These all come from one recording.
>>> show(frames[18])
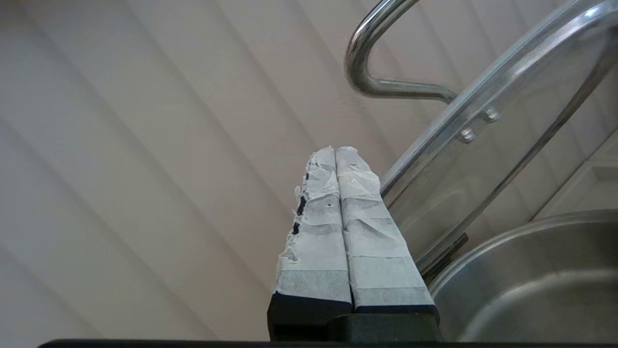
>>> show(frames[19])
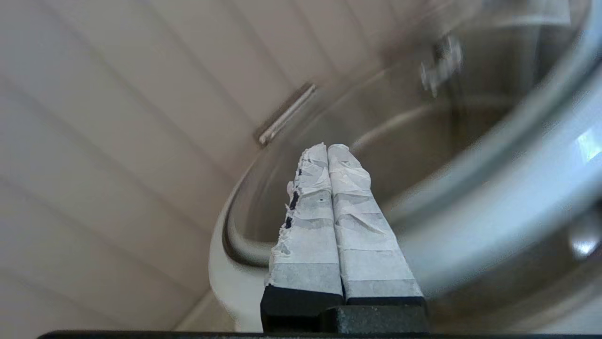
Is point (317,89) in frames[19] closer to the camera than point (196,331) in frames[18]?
no
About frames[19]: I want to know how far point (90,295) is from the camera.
357 mm
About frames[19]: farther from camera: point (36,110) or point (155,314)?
point (155,314)
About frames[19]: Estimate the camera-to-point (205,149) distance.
390 mm
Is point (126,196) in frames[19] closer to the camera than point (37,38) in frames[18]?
no
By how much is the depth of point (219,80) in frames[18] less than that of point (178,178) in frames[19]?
66 mm
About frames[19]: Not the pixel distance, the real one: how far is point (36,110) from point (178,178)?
151 mm
